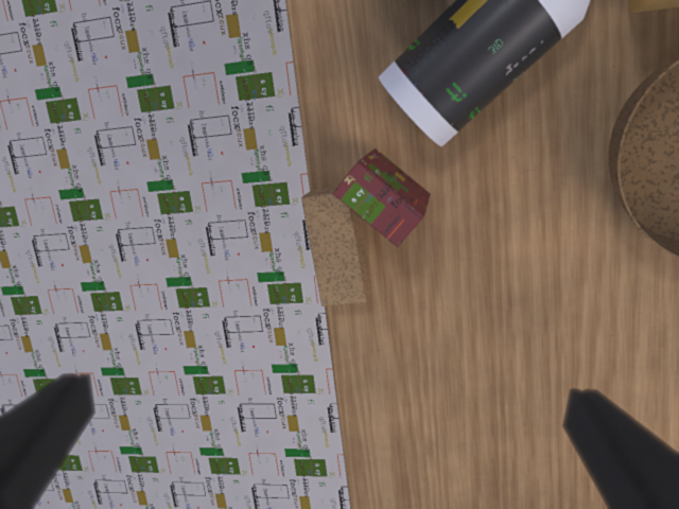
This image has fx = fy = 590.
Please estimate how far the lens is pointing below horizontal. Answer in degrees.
71°.

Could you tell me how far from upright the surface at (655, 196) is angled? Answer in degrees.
90°.

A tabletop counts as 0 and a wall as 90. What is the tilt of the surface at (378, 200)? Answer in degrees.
0°.

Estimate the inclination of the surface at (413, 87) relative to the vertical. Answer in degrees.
73°.

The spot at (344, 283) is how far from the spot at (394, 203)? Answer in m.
0.10 meters.

